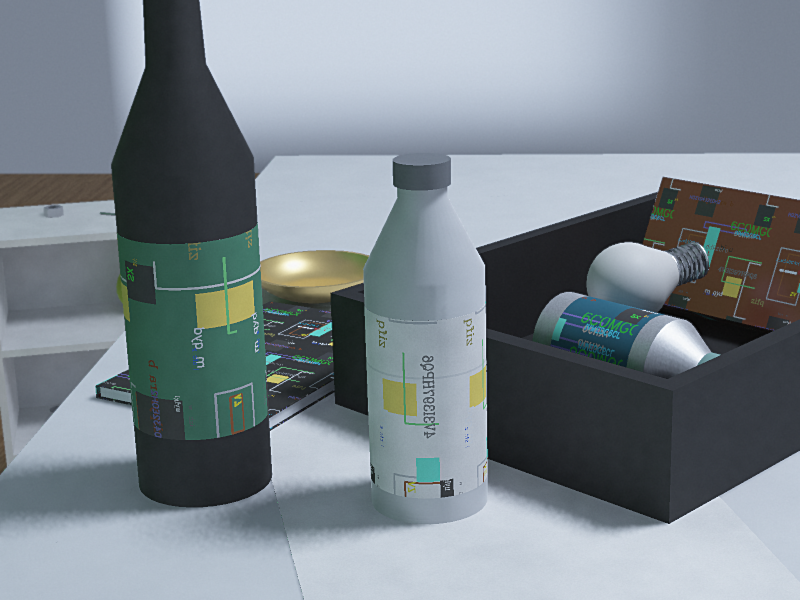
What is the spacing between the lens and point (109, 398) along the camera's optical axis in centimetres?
98.5

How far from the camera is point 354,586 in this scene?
0.735 m

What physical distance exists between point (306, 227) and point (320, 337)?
0.347 metres

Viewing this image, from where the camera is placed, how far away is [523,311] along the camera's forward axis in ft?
3.499

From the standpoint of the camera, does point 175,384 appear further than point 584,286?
No

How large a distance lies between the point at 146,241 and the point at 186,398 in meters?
0.088

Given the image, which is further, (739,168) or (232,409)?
(739,168)

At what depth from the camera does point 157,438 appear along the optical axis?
0.819 metres

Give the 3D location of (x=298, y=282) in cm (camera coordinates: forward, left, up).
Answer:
(121.3, 8.2, 1.4)

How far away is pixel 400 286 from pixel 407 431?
7.9 centimetres

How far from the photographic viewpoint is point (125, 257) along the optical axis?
798 millimetres

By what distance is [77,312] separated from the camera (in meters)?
2.376

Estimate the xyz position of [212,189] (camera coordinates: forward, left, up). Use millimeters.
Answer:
(777, 97, 57)

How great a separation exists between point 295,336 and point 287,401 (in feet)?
0.414

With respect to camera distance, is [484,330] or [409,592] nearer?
[409,592]

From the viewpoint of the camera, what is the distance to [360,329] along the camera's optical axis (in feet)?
3.057

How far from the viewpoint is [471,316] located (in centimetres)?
77.3
